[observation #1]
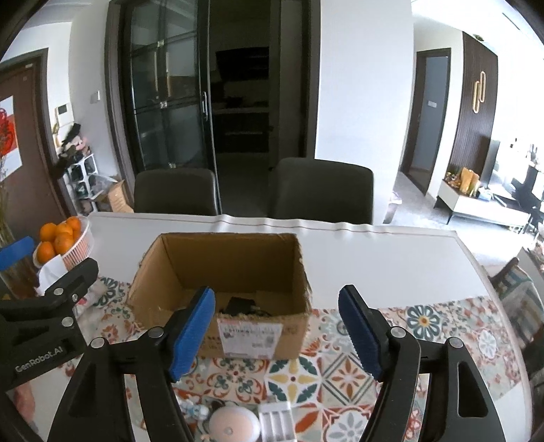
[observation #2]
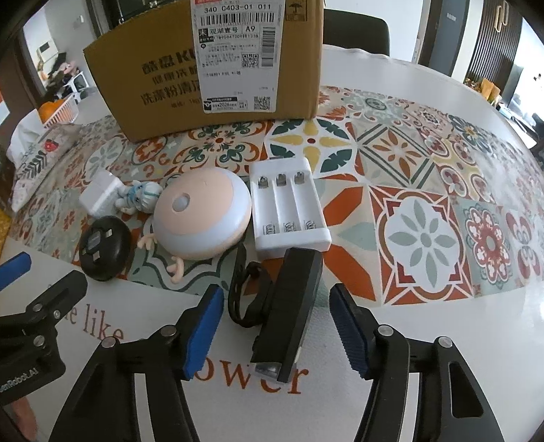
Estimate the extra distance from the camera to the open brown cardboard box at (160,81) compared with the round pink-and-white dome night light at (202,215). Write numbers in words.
thirty-five millimetres
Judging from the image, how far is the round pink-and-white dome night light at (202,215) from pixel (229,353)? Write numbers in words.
eighty-five millimetres
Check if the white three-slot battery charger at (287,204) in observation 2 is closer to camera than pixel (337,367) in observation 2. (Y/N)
N
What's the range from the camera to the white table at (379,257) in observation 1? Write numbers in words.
five hundred one millimetres
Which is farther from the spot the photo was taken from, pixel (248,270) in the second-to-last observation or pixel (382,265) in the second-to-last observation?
pixel (382,265) in the second-to-last observation
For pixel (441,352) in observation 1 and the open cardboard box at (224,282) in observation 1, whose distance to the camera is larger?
the open cardboard box at (224,282) in observation 1
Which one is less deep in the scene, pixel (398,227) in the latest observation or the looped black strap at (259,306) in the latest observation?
the looped black strap at (259,306) in the latest observation
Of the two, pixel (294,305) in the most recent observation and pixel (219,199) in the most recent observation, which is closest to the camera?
pixel (294,305) in the most recent observation
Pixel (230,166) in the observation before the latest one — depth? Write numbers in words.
two thousand nine hundred eighty-nine millimetres
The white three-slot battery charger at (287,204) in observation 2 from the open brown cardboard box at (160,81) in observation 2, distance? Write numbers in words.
one hundred seventy-four millimetres
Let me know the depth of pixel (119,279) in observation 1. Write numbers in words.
four hundred thirty-four millimetres
